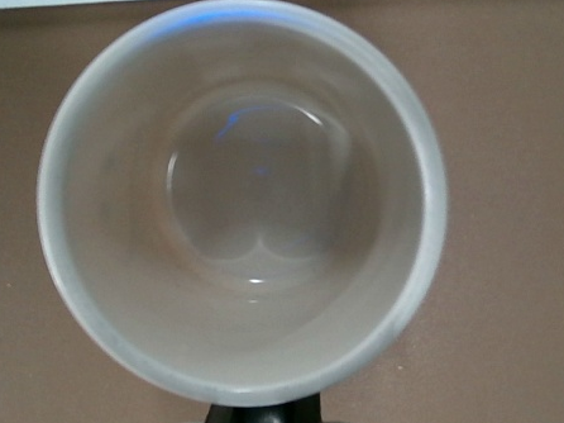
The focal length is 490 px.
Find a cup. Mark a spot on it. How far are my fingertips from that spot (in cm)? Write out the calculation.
Where the fingertips would meet: at (270, 399), depth ≈ 16.4 cm
Cup: at (242, 180), depth ≈ 18.5 cm
Forward = object depth − fingertip depth = 18.5 − 16.4 = 2.1 cm
Right of the fingertips ≈ -1.2 cm
Down from the fingertips ≈ -7.5 cm
Total distance = √(forward² + right² + down²) = √(2.1² + (-1.2)² + (-7.5)²) = 7.9 cm
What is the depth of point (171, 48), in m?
0.13
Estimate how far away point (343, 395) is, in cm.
20.4
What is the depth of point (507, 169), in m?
0.19
